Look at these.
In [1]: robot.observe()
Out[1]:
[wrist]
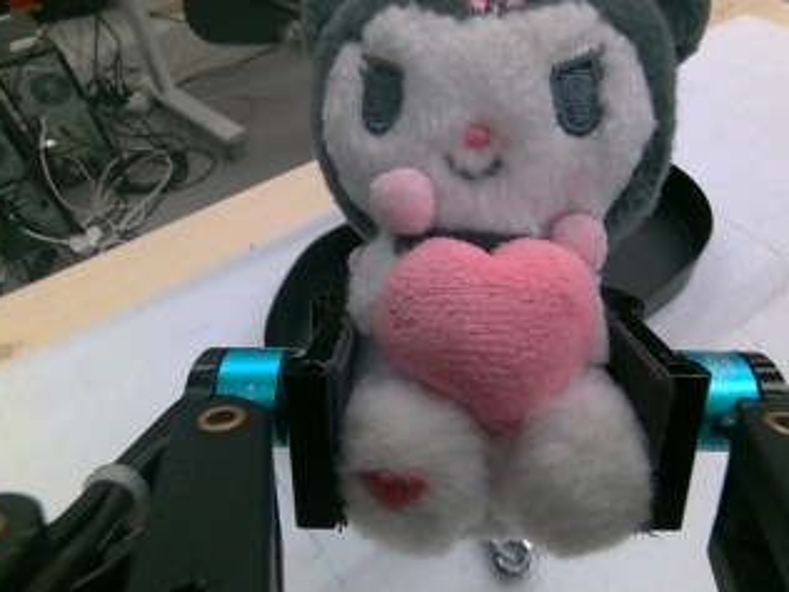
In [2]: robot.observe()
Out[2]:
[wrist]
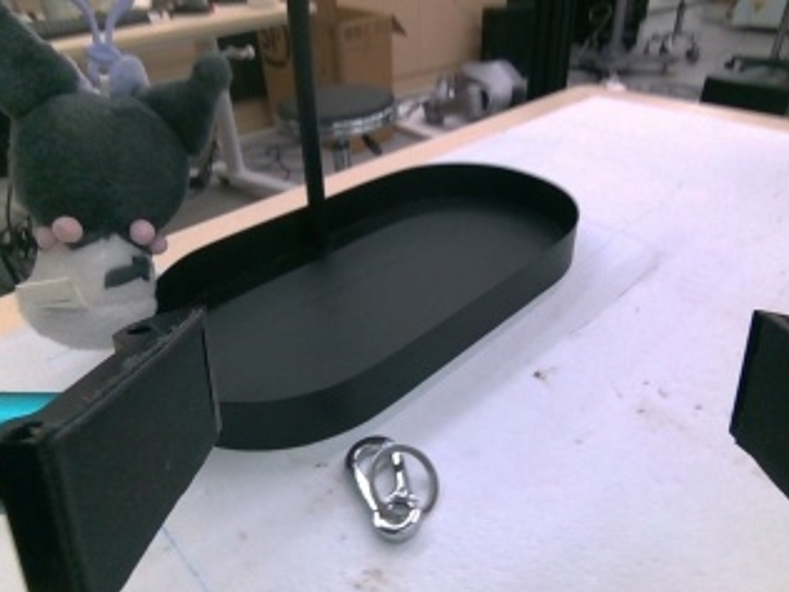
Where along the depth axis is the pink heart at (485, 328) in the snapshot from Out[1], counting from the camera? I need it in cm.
7.1 cm
